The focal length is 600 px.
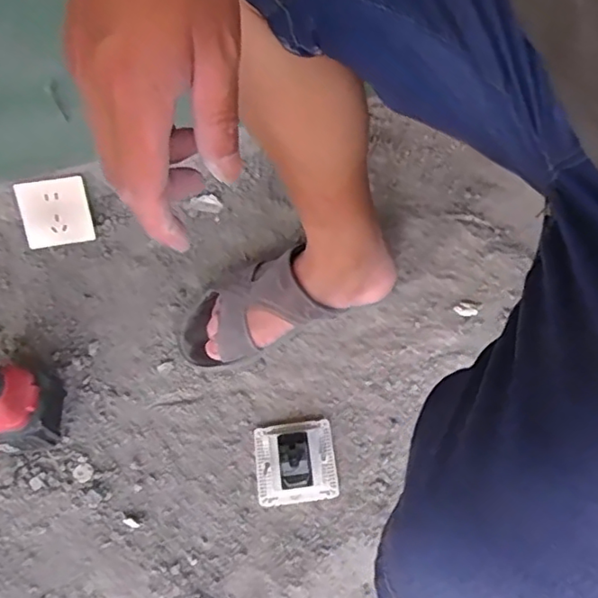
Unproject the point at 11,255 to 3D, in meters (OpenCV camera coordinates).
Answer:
(-0.383, -0.058, 0.798)

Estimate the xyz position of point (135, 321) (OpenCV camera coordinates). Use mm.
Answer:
(-198, 27, 727)

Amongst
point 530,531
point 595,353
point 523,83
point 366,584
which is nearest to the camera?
point 530,531

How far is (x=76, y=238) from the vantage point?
79.2 cm

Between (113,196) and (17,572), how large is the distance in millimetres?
465

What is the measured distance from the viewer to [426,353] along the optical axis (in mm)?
694

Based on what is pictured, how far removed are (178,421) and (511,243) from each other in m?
0.459

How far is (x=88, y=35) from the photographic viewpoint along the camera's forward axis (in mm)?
244

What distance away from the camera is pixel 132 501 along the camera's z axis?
622mm

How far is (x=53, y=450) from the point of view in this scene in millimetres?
648

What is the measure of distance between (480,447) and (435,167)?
24.51 inches

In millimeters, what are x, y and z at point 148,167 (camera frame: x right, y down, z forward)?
(-67, -59, 267)

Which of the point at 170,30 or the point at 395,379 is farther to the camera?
the point at 395,379

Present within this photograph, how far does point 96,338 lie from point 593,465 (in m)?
0.596

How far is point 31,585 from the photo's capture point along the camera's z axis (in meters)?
0.585

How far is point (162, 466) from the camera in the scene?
64.0cm

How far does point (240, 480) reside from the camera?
0.627 metres

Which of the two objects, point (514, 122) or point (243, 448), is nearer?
point (514, 122)

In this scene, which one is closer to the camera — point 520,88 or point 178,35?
point 178,35

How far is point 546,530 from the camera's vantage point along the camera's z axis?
23.5cm

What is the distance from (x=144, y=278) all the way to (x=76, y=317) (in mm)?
94

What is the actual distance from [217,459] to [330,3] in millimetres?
459

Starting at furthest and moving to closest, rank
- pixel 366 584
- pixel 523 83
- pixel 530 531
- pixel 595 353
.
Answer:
1. pixel 366 584
2. pixel 523 83
3. pixel 595 353
4. pixel 530 531
